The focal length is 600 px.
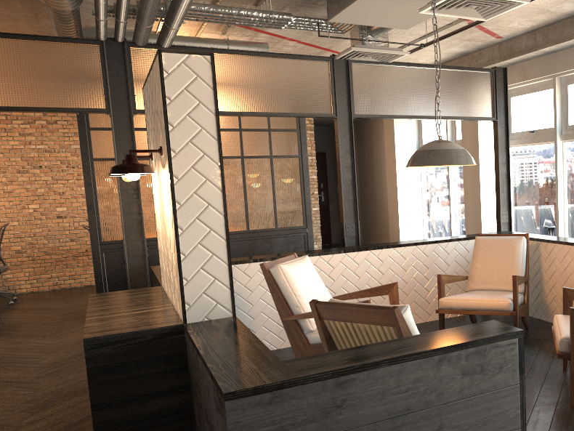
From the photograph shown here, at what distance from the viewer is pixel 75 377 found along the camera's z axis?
221 inches

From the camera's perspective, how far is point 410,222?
10.6 metres

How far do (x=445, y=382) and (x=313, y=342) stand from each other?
7.62ft

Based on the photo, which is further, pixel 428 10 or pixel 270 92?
pixel 270 92

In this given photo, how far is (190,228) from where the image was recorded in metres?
3.24

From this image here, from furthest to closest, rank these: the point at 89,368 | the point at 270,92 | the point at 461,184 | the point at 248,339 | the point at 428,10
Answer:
1. the point at 461,184
2. the point at 270,92
3. the point at 428,10
4. the point at 89,368
5. the point at 248,339

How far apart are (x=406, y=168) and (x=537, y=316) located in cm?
528

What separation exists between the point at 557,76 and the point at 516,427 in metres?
5.44

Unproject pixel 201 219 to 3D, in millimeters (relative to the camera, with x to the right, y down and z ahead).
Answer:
(-383, 24, 3247)

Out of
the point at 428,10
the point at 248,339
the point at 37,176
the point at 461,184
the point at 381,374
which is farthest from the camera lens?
the point at 37,176

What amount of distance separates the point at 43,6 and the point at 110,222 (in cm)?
205

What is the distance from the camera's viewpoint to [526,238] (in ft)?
17.6

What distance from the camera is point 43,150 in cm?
1055

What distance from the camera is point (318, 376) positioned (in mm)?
2180

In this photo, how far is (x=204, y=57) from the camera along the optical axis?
322 centimetres

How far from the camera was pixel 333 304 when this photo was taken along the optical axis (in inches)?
119

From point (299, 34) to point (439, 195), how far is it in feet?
13.3

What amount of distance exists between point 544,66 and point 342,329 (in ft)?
16.9

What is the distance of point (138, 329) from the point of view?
323 cm

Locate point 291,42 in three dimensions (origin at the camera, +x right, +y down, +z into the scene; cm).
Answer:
(7, -203, 763)

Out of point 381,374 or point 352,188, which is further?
point 352,188

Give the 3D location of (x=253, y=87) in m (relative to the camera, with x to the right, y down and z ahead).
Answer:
(-0.29, -1.23, 6.34)

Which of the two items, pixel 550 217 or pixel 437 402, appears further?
pixel 550 217
